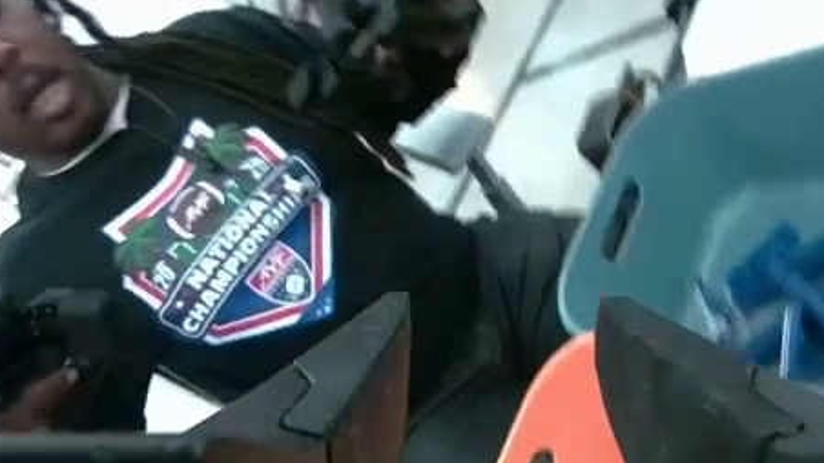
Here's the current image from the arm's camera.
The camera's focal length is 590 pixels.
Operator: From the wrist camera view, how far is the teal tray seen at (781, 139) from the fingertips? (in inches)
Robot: 8.7 inches
